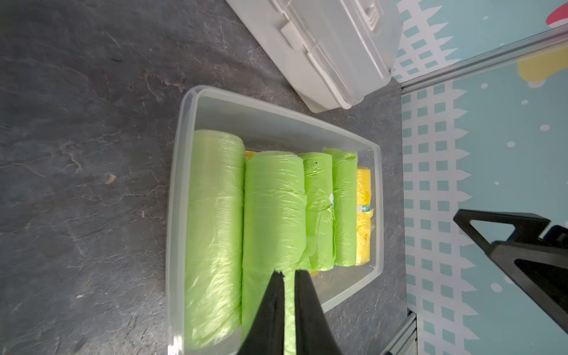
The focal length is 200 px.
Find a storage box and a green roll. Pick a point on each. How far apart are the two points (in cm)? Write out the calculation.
Storage box: at (223, 105), depth: about 15.7 cm
Green roll: at (214, 245), depth: about 13.9 cm
Difference across the image: about 9.8 cm
Depth difference = 15.7 - 13.9 = 1.8 cm
Straight-line distance = sqrt(difference across the image^2 + depth difference^2) = sqrt(9.8^2 + 1.8^2) = 10.0 cm
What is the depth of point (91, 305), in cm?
16.4
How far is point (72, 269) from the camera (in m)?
0.158
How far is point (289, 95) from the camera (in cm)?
32.4
